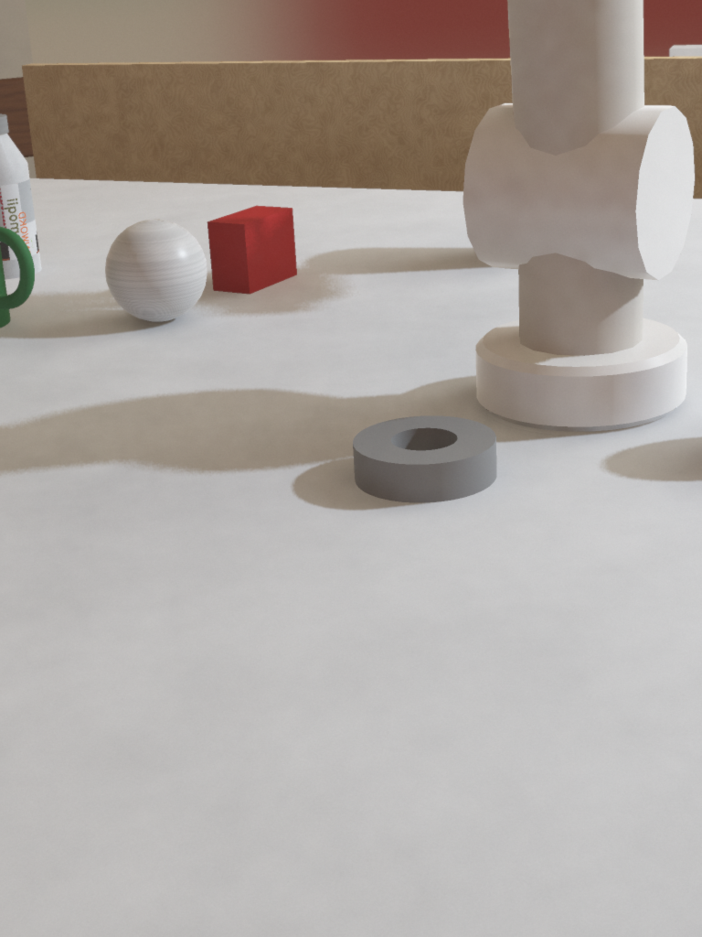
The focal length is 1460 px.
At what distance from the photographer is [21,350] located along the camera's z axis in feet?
3.153

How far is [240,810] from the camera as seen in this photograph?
449mm

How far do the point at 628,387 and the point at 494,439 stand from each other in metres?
0.093

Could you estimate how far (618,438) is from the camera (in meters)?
0.741

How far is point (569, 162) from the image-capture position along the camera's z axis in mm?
720

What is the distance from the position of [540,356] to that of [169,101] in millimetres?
1068

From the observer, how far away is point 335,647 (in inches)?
21.50

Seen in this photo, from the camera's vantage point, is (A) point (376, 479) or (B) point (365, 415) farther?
(B) point (365, 415)

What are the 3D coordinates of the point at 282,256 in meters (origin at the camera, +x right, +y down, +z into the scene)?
(-0.051, -0.160, 1.100)

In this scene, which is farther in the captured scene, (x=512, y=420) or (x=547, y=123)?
(x=512, y=420)

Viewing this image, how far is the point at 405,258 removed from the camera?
1.153m

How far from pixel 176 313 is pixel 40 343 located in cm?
9.4

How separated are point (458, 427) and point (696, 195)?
33.96 inches

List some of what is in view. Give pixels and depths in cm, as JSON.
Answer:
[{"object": "ball", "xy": [155, 270], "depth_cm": 96.8}]

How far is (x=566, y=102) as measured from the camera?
712mm

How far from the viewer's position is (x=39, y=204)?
1.473 m

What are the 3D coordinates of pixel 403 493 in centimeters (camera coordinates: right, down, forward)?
(2.4, 1.2, 67.5)
